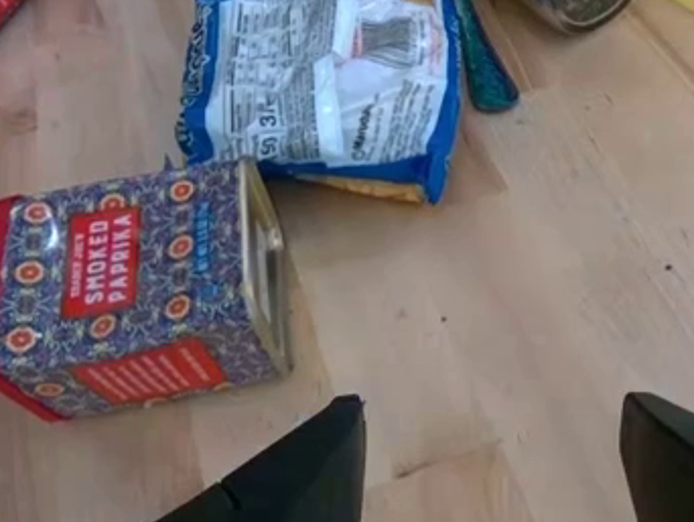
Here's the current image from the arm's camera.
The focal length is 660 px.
**In the wrist camera image, which vertical direction is the smoked paprika tin at x=130, y=303 from the blue snack bag at x=319, y=78? Reply with down or up.**
down

**Toward the smoked paprika tin at x=130, y=303: must the blue snack bag at x=319, y=78 shift left or right in the frame?**
left

